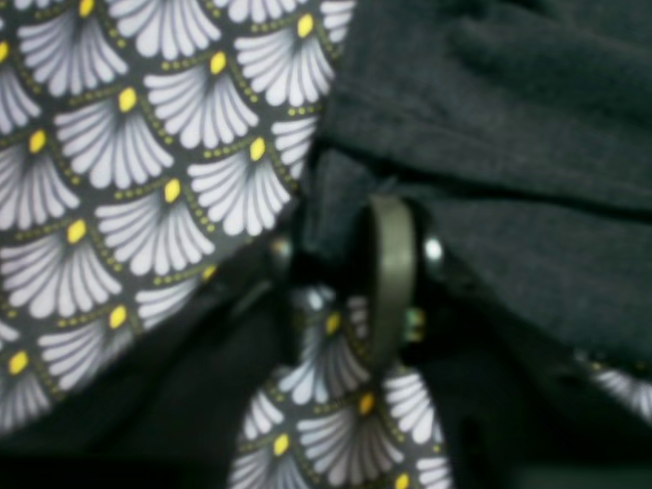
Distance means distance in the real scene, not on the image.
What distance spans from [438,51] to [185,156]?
0.259 feet

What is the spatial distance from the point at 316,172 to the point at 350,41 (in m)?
0.040

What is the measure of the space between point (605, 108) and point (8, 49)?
172mm

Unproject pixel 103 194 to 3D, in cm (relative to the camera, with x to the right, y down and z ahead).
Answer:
(-6.3, -1.4, 11.8)

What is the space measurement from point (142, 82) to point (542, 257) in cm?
12.6

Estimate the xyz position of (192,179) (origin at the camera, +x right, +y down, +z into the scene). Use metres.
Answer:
(-0.038, -0.019, 0.119)

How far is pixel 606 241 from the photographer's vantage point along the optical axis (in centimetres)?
11.5

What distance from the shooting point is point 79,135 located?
0.117 metres

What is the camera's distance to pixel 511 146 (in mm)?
114

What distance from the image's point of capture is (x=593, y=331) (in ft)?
0.362

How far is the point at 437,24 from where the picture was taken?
11.4cm

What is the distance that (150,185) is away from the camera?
0.118 meters

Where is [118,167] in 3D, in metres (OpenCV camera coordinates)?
(-0.059, -0.022, 0.118)

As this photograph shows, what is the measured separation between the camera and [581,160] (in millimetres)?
115

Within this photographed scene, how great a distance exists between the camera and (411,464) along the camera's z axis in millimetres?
120

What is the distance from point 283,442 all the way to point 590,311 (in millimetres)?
98

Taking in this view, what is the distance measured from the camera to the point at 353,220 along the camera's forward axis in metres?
0.111
